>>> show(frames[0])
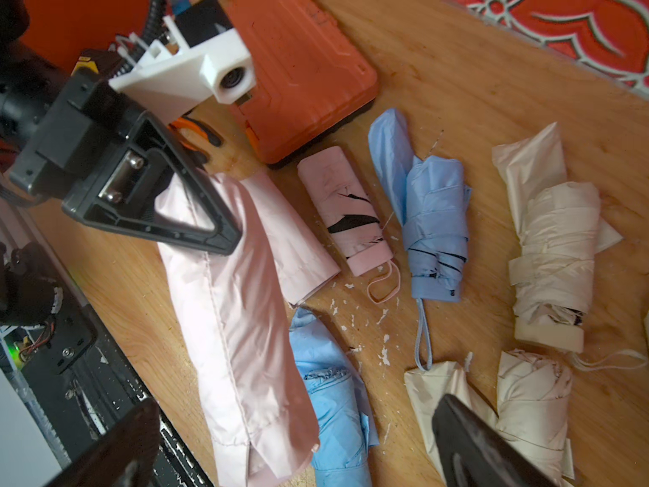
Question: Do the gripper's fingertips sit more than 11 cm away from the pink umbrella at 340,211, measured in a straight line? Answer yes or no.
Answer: yes

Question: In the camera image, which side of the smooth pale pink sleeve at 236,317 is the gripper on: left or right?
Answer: right

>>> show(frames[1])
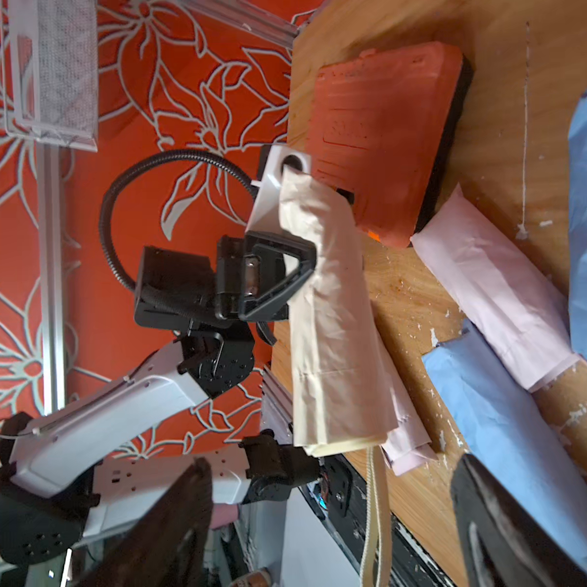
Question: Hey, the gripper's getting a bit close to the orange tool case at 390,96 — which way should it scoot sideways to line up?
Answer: right

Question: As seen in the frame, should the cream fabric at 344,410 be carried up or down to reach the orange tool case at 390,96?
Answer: up

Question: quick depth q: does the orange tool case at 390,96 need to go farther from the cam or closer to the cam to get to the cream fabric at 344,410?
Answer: closer

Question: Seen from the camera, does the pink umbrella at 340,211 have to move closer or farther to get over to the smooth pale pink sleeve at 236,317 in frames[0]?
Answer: closer

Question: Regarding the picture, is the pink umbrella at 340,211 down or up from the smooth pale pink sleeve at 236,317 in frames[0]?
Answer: up

